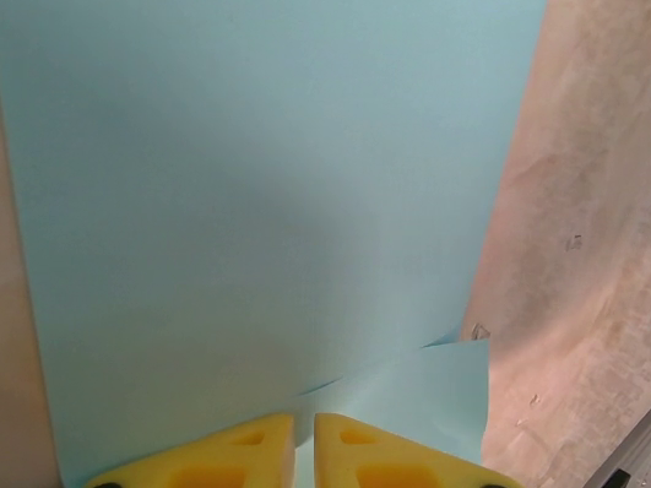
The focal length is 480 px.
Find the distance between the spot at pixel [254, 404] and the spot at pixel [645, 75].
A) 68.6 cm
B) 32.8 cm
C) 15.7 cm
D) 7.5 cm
C)
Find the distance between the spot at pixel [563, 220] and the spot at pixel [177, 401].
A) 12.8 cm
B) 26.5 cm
A)
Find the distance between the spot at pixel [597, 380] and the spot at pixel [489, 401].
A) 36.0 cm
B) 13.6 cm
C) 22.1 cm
B)
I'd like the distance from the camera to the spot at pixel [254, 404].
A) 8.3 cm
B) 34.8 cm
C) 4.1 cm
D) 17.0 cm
A)
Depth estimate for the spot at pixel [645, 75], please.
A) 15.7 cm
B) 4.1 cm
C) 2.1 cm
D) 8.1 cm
A)
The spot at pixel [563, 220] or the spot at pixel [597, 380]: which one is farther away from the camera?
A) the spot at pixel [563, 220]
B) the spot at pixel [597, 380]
B)
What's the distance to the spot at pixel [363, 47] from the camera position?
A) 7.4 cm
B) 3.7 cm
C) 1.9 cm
A)
